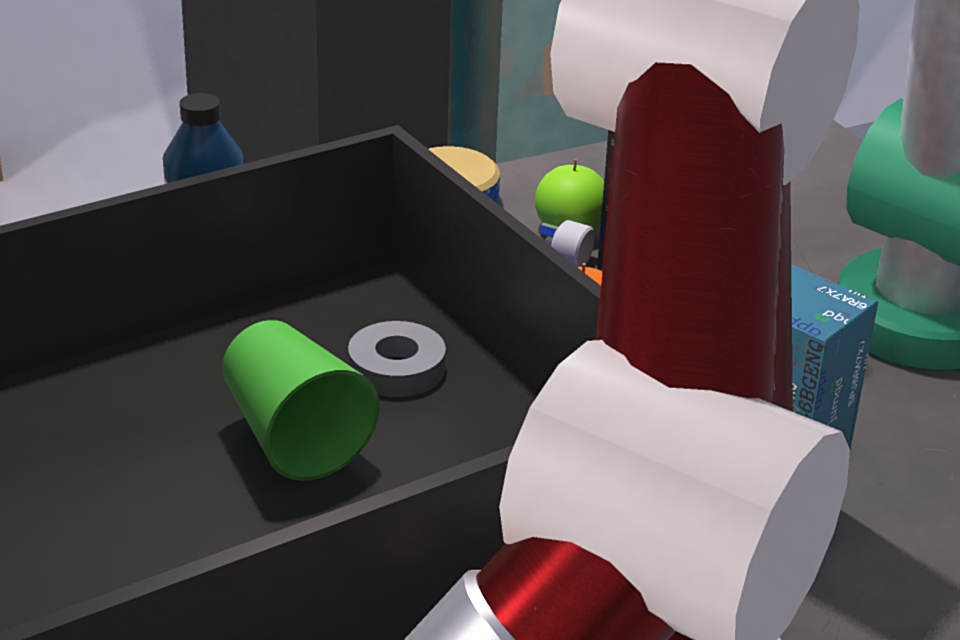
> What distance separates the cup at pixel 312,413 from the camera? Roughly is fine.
4 ft.
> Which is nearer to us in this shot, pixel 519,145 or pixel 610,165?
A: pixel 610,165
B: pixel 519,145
A
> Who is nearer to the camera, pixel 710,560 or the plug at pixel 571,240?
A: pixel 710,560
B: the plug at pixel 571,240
A
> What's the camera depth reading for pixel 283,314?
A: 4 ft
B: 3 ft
A
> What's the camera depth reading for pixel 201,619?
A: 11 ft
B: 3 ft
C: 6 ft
B
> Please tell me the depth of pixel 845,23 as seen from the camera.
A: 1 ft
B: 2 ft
B
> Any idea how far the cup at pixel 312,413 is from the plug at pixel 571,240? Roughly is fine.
1 ft.
